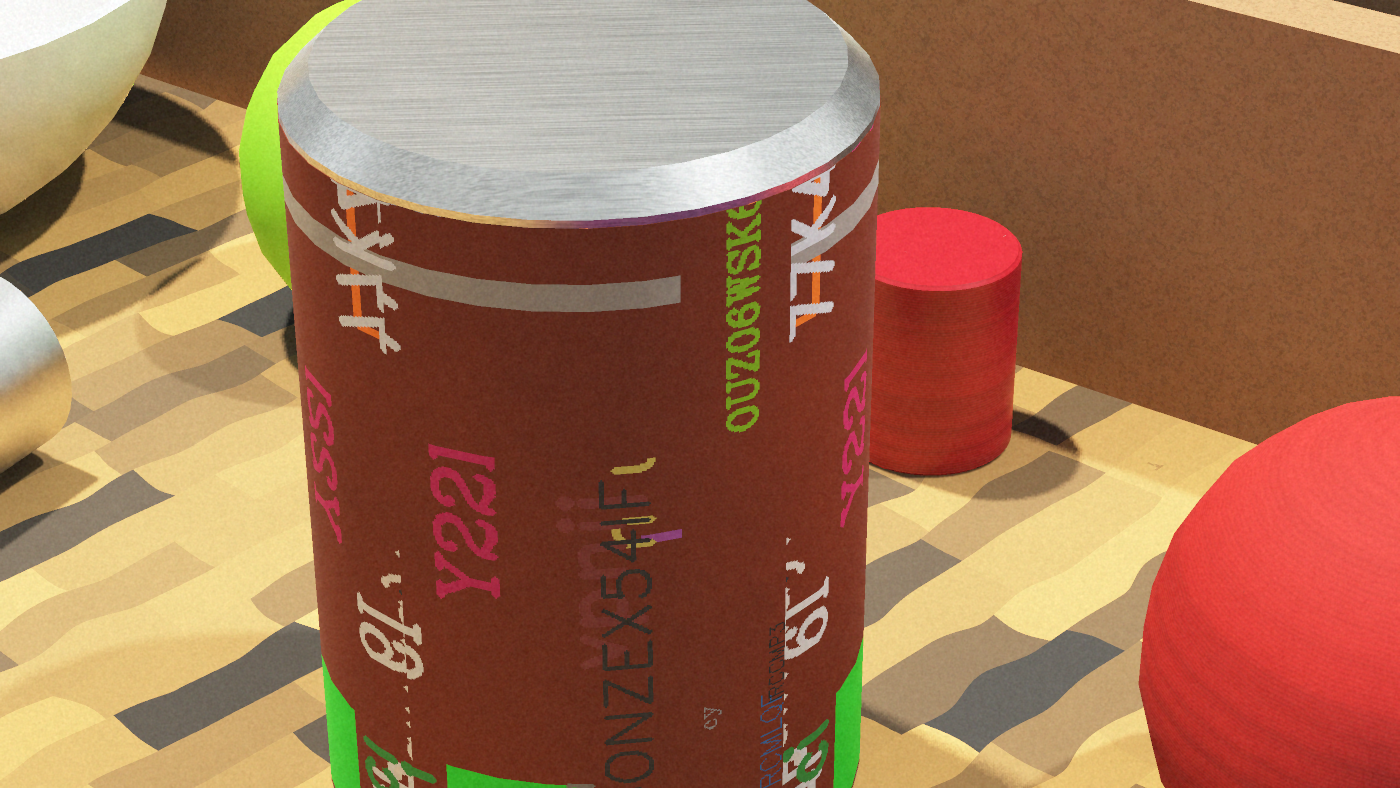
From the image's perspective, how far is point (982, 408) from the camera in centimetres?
48.0

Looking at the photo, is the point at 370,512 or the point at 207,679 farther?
the point at 207,679

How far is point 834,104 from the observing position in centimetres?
35.0

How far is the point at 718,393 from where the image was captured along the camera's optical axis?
1.139ft

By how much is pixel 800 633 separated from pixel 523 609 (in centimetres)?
3.8

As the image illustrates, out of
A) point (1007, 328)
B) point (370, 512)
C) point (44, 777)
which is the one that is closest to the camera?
point (370, 512)

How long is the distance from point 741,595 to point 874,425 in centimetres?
12.3

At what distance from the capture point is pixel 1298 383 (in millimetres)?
482

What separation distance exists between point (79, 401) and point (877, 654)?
0.500 feet

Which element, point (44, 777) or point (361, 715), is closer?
point (361, 715)

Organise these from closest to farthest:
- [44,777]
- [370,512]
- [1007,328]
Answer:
[370,512], [44,777], [1007,328]

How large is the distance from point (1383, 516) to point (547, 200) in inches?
4.23

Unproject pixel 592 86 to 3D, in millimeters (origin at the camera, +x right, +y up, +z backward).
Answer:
(-13, 37, -353)

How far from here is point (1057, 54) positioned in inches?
19.02

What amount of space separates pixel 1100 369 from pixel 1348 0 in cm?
18.0

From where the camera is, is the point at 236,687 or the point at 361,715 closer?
the point at 361,715

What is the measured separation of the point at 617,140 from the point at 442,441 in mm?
42

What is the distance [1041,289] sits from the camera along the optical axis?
0.505 m

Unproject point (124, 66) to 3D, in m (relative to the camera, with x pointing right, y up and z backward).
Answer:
(-0.105, 0.060, -0.540)

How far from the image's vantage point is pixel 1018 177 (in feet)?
1.635

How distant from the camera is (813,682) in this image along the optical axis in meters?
0.381

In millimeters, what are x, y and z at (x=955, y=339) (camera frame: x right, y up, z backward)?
(41, 9, -471)

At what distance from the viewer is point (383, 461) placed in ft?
1.171
